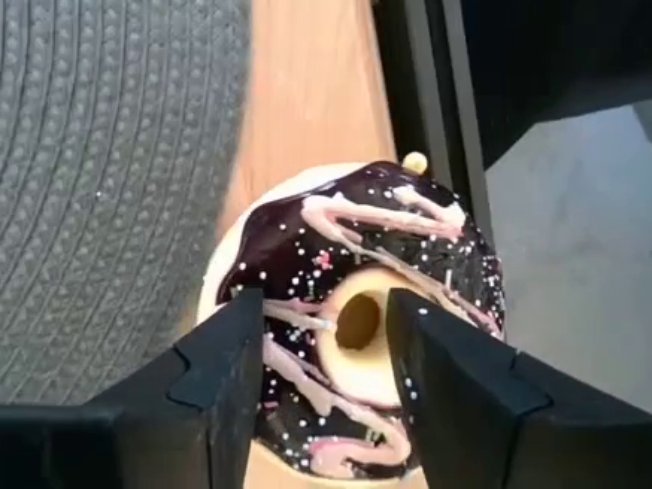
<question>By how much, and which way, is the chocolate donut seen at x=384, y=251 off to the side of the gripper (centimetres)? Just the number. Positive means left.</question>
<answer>-1.5</answer>
